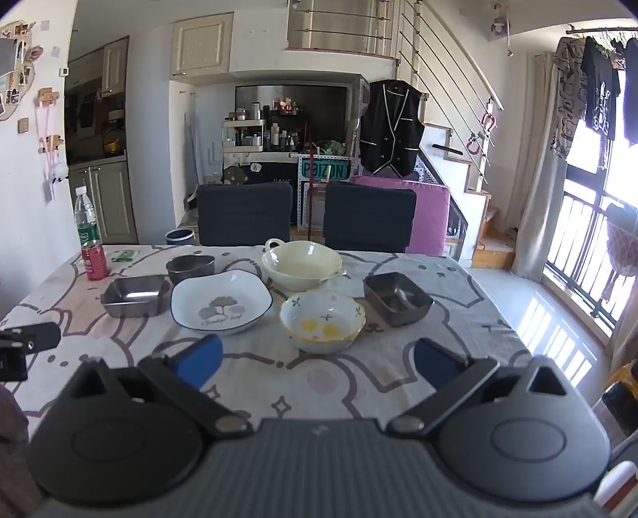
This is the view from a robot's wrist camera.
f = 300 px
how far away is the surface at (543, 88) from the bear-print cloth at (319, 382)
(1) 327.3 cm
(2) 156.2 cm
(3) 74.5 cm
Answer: (1) 327.3 cm
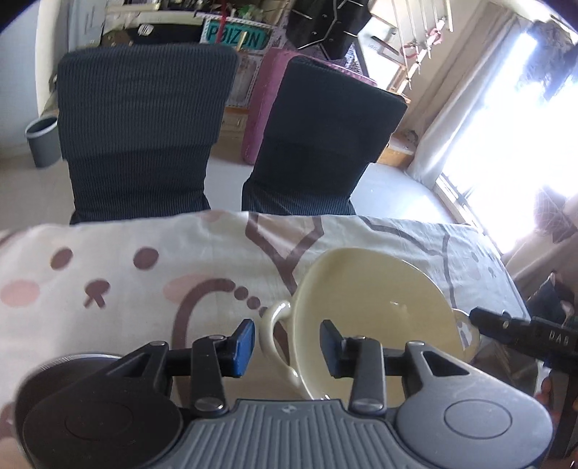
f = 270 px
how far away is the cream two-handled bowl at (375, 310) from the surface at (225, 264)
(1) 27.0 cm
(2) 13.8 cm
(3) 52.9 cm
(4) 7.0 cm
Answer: (2) 13.8 cm
